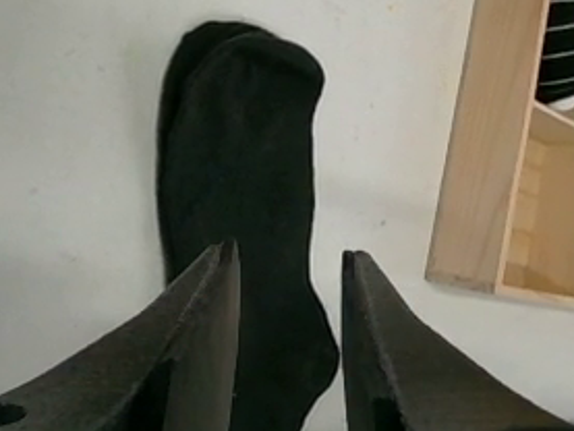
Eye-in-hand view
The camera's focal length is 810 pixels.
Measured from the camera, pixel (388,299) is 115 mm away.
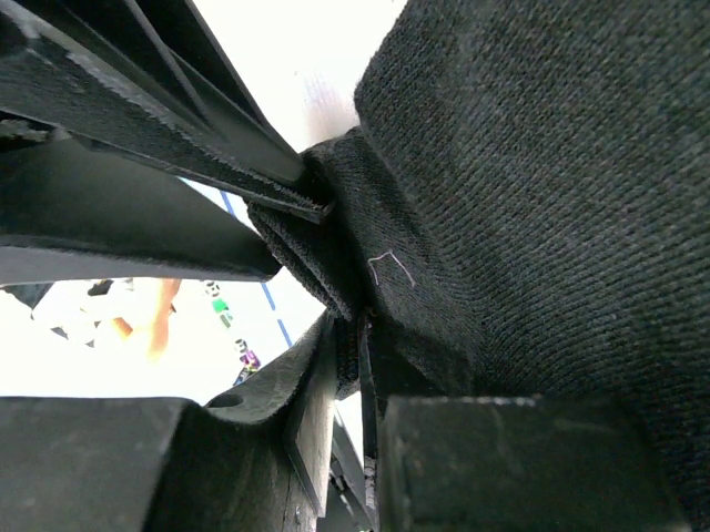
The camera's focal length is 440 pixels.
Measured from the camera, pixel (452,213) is 83 mm away.
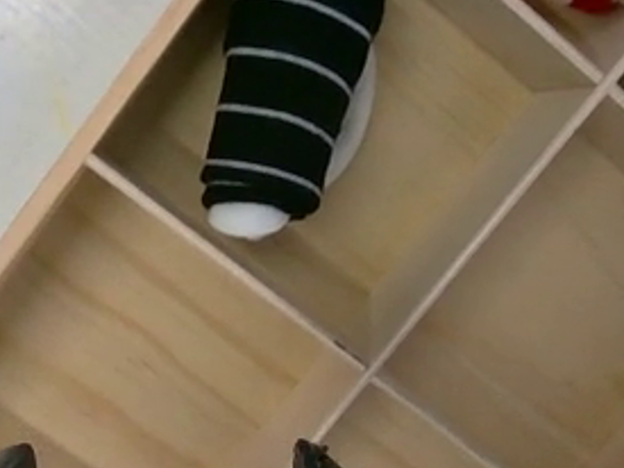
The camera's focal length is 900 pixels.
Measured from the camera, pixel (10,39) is 294 mm away.
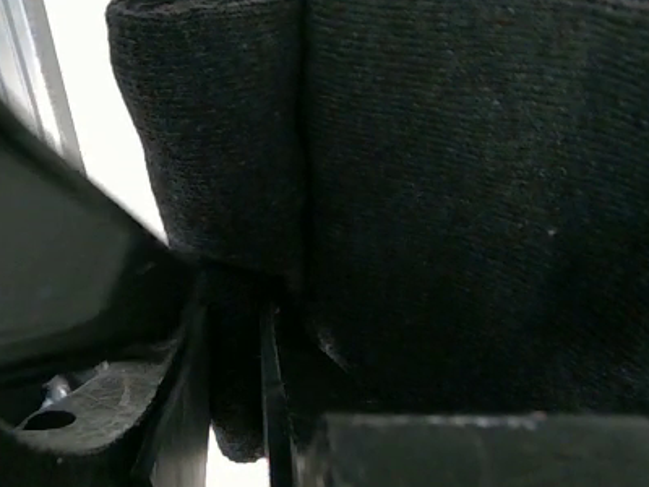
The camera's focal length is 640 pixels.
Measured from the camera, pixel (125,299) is 72 mm away.
